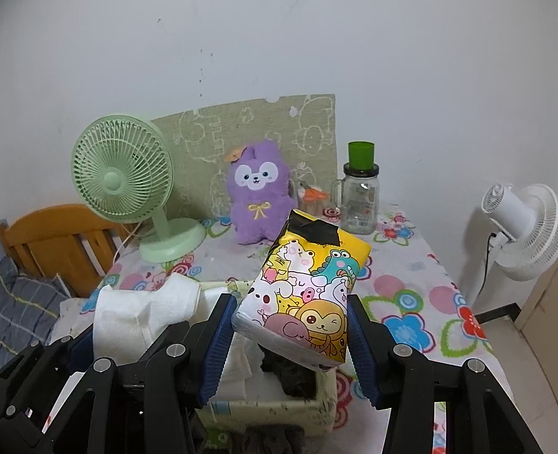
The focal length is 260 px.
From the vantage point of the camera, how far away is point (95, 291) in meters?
0.443

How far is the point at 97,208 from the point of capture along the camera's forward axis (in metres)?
0.416

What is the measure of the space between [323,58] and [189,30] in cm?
31.4

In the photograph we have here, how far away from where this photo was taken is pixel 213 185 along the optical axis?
0.630 meters

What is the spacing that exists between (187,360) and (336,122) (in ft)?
1.890

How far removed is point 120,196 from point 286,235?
1.299 ft

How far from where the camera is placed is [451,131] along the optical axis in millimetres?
530

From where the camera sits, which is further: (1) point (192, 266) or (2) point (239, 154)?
(2) point (239, 154)

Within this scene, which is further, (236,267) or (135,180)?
(236,267)

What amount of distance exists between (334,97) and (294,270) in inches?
20.56

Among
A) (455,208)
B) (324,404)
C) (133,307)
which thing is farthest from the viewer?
(455,208)

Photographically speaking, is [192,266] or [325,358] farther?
[192,266]

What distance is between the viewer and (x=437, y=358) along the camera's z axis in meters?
0.252

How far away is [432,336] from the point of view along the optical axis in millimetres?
283

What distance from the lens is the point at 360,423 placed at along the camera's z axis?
0.205 meters

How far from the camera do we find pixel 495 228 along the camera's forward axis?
0.517 m

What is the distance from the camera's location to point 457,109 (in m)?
0.499

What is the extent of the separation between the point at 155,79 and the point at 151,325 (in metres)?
0.598

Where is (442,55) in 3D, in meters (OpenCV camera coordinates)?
(0.393, -0.429, 0.432)

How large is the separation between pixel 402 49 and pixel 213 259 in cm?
63.7

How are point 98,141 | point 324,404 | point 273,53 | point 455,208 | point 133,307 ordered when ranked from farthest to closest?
1. point 455,208
2. point 273,53
3. point 98,141
4. point 324,404
5. point 133,307

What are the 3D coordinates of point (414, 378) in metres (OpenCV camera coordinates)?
(0.039, 0.044, 0.057)

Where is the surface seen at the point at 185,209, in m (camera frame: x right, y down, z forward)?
(-0.253, -0.047, 0.663)
